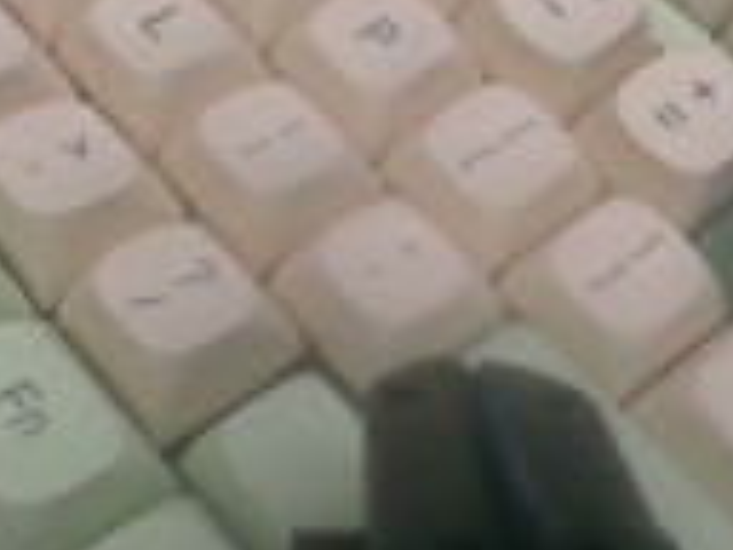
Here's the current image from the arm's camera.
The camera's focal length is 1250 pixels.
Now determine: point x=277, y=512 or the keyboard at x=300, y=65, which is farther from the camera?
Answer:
keyboard at x=300, y=65
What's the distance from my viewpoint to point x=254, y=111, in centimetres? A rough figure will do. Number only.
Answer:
13
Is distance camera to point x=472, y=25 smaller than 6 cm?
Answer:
No
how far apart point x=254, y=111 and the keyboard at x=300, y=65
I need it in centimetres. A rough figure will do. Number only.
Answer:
1
